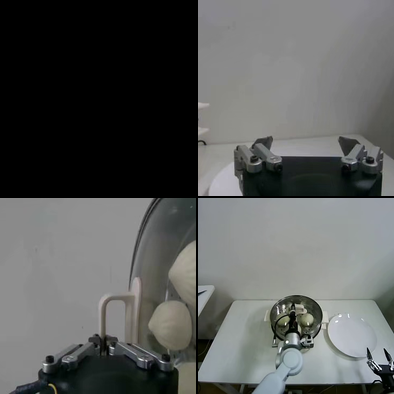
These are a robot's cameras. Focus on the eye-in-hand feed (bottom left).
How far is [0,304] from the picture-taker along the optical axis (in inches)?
19.95

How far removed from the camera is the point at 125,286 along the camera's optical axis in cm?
51.7

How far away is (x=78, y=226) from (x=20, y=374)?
0.478 m

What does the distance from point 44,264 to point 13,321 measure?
0.631 ft

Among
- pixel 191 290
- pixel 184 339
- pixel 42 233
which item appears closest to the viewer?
pixel 191 290

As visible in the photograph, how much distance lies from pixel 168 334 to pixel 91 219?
1.262 feet

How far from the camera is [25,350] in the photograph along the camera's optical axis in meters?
0.520

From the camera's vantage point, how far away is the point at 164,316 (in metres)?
0.268

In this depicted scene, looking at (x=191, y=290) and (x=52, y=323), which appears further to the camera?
(x=52, y=323)

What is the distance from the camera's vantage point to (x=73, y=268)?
1.663 ft

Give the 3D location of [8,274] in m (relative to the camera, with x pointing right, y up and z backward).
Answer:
(-0.261, 0.063, -0.499)

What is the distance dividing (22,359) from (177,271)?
0.498m

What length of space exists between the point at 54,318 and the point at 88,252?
0.214 metres

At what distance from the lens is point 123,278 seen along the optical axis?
51.5 centimetres

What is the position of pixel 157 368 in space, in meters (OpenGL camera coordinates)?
(0.054, -0.065, -0.158)

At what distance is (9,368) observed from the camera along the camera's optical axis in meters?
0.526

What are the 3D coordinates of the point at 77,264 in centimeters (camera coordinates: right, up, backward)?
(-6.1, 9.2, -50.6)

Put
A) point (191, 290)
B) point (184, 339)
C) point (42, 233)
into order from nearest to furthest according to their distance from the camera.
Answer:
point (191, 290) < point (184, 339) < point (42, 233)

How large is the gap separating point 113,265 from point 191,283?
0.343m

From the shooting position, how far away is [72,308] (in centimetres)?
51.6

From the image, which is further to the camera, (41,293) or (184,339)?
(41,293)

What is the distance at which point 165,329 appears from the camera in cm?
25.9

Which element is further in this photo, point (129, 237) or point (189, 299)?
point (129, 237)
